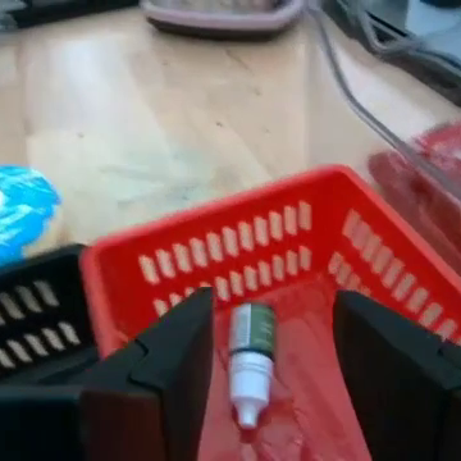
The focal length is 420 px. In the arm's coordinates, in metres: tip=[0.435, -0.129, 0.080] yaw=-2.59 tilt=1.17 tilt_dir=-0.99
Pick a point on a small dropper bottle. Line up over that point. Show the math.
Small dropper bottle: pixel (251, 345)
Where the gripper would land: (270, 419)
Error right in the image ≈ -0.006 m
Error up in the image ≈ 0.021 m
Image right, in the arm's axes = (cos(yaw), sin(yaw)) = (cos(-2.59), sin(-2.59)) = (-0.852, -0.524)
Image up, in the arm's axes = (-sin(yaw), cos(yaw)) = (0.524, -0.852)
Move = error right × image right + error up × image up = -0.006 × (-0.852, -0.524) + 0.021 × (0.524, -0.852) = (0.016, -0.015) m
Target = tip + move = (0.435, -0.129) + (0.016, -0.015) = (0.451, -0.144) m
Length of the move = √(0.016² + (-0.015)²) = 0.022 m
Lined up already (within 0.02 m)? 0.022 ≥ 0.02, so no
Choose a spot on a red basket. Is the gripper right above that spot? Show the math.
Red basket: pixel (307, 243)
Where the gripper would land: (270, 419)
Error right in the image ≈ 0.022 m
Error up in the image ≈ 0.068 m
Image right, in the arm's axes = (cos(yaw), sin(yaw)) = (cos(-2.59), sin(-2.59)) = (-0.852, -0.524)
Image up, in the arm's axes = (-sin(yaw), cos(yaw)) = (0.524, -0.852)
Move = error right × image right + error up × image up = 0.022 × (-0.852, -0.524) + 0.068 × (0.524, -0.852) = (0.017, -0.069) m
Target = tip + move = (0.435, -0.129) + (0.017, -0.069) = (0.452, -0.198) m
Length of the move = √(0.017² + (-0.069)²) = 0.071 m
Lined up (within 0.02 m)? 0.071 ≥ 0.02, so no
